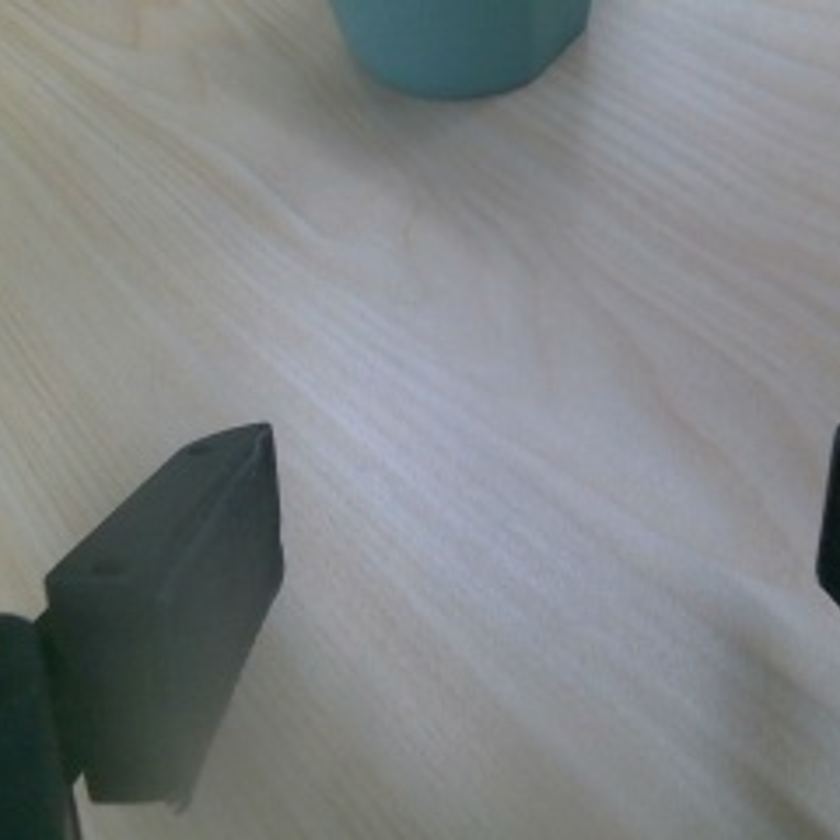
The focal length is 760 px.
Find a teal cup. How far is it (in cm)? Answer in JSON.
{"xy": [456, 40], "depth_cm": 18.8}
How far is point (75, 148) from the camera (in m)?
0.214
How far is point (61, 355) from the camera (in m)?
0.176
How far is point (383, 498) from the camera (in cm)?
14.9
